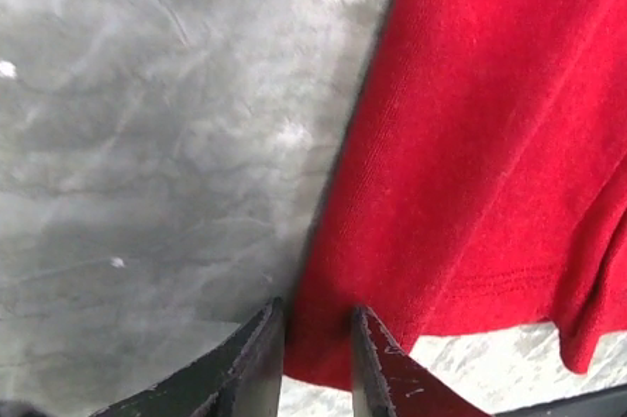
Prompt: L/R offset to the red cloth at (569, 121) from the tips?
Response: right 77 mm

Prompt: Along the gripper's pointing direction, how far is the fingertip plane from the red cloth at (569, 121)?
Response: ~57 mm

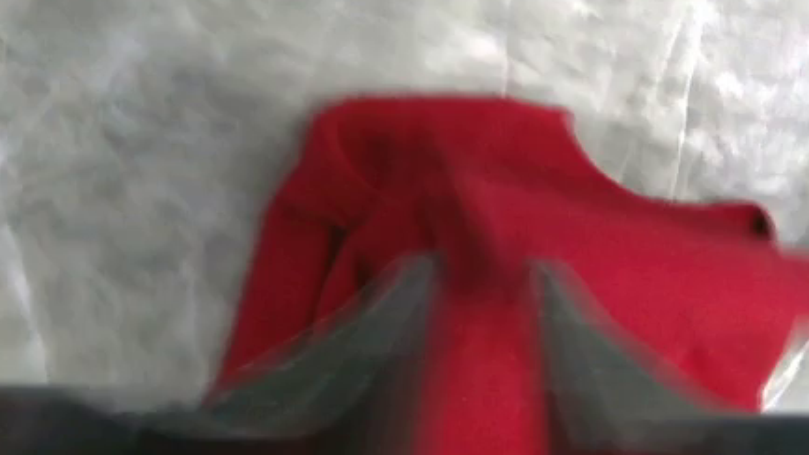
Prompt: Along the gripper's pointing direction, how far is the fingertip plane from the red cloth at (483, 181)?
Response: ~45 mm

